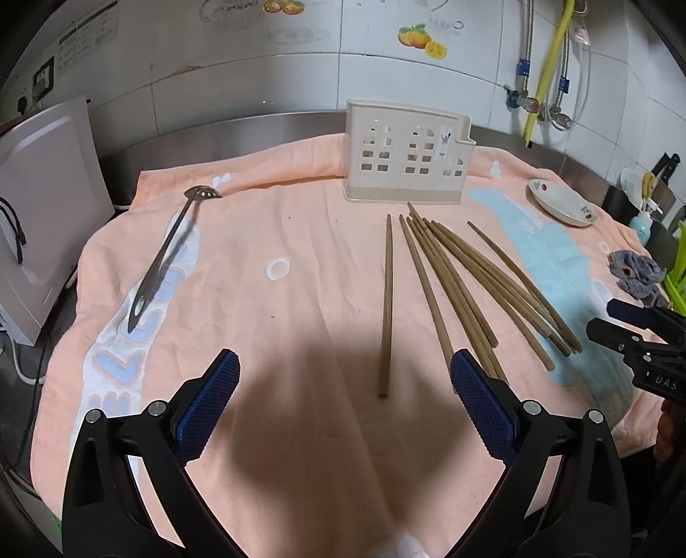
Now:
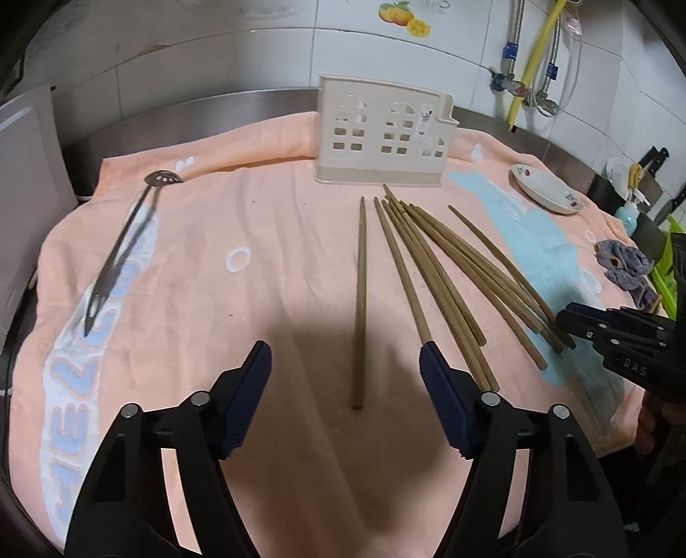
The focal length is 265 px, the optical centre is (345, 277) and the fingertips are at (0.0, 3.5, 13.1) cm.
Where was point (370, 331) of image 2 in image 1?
[396, 332]
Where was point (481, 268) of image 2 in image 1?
[495, 279]
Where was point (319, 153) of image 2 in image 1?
[348, 173]
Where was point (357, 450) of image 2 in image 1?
[382, 432]
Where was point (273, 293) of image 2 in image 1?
[311, 299]
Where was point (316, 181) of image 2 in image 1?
[346, 199]
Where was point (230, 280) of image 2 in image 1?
[271, 287]
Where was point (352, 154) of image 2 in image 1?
[379, 174]
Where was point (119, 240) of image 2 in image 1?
[163, 248]
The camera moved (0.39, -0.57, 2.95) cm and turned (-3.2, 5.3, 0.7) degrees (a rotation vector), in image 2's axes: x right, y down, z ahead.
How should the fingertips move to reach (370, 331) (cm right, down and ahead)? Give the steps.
Same point in image 1: (396, 332)
Lens distortion: small
Corrected for the turn = (396, 332) rotated by (3.2, -5.3, -0.7) degrees = (371, 316)
Shift in y = 316 - 331 = -15 px
Pixels from centre = 316 - 277 = 39 px
Depth = (focal length × move down - pixels from centre × move ahead) / shift = (265 × (-0.57) - 39 × 2.95) / (-15) = (-151.05 - 115.05) / (-15) = -266.1 / (-15) = 17.7 cm
Right of the camera = (x - centre x) × depth / focal length = (370 - 345) × 17.7 / 265 = 1.7 cm
Down from the camera = (y - centre y) × depth / focal length = (331 - 277) × 17.7 / 265 = 3.6 cm
Offset = (right, down, depth) - fingertips = (1.7, 3.6, 17.7) - (0.0, 3.5, 13.1) = (1.7, 0.1, 4.6) cm
Between the fingers? no
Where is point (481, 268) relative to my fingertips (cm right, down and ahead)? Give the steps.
Same point in image 1: (495, 279)
Lens distortion: too large to triangulate
Estimated depth ≈ 24.3 cm
Right of the camera ≈ 13.7 cm
Down from the camera ≈ -0.9 cm
Offset = (right, down, depth) - fingertips = (13.7, -0.9, 24.3) - (0.0, 3.5, 13.1) = (13.7, -4.4, 11.2) cm
Between the fingers? no
